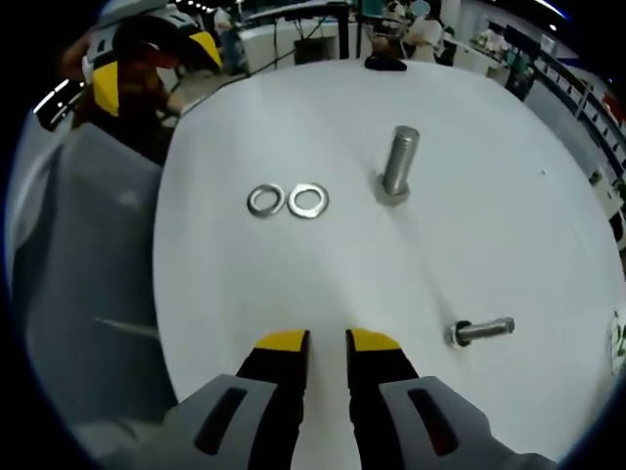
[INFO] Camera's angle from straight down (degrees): 28 deg
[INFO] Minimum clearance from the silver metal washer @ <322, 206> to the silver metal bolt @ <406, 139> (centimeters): 4 centimeters
